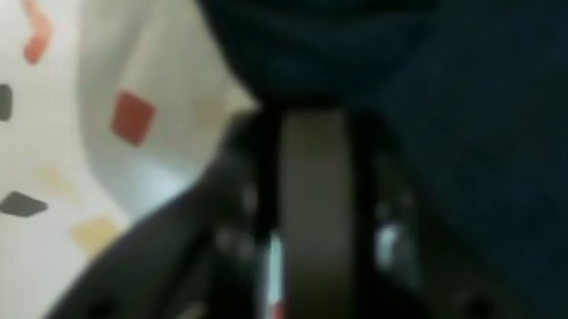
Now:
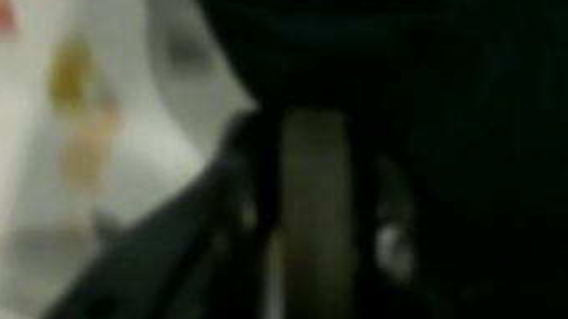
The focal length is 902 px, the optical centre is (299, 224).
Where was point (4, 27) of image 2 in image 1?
out of view
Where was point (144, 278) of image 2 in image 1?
on the gripper
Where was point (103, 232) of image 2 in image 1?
out of view
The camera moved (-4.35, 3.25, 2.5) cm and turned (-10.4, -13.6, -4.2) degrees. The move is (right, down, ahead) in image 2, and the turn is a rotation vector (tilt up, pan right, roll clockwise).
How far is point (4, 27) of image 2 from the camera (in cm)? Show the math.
Match in image 1: out of view, so can't triangulate
Depth ≈ 16.9 cm
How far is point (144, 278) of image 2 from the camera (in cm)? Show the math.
Match in image 1: it moves with the camera, so can't triangulate
Depth ≈ 8.8 cm
